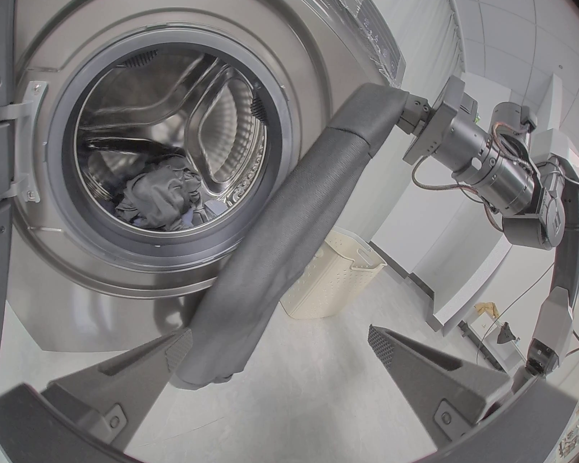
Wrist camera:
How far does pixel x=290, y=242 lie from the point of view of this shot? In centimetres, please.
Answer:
18.6 cm
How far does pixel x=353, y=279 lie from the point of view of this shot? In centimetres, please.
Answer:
71.4 cm
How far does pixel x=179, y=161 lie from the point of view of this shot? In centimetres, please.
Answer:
36.7 cm
